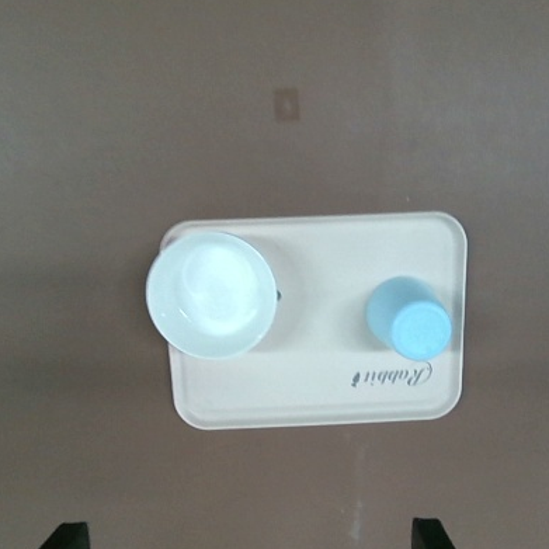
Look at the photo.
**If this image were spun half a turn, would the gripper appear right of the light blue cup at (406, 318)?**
yes

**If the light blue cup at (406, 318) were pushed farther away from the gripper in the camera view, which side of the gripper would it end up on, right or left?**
right

